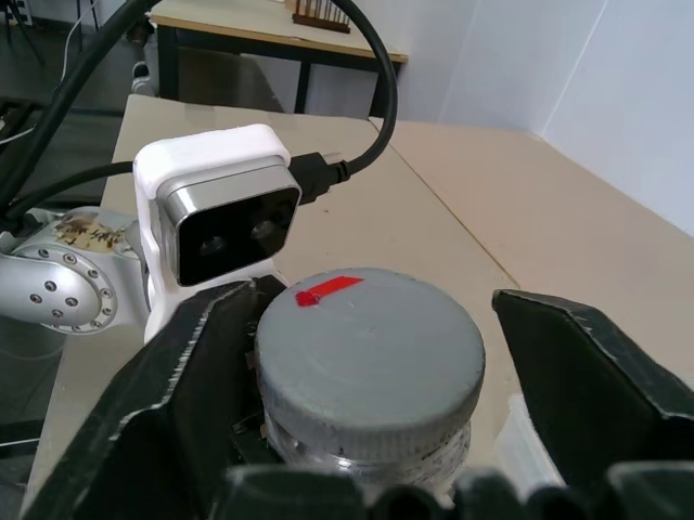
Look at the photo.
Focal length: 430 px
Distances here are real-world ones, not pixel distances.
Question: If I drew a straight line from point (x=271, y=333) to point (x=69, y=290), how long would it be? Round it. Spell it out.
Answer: seventeen centimetres

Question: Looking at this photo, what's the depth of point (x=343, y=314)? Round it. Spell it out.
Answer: nine centimetres

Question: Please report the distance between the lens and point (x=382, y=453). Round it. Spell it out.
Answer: seven centimetres

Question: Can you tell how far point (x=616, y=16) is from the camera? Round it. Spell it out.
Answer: seventy-four centimetres

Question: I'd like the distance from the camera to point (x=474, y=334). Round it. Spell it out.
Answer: eight centimetres

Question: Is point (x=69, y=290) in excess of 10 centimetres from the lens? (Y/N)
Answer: Y

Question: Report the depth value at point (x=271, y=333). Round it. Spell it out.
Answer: eight centimetres

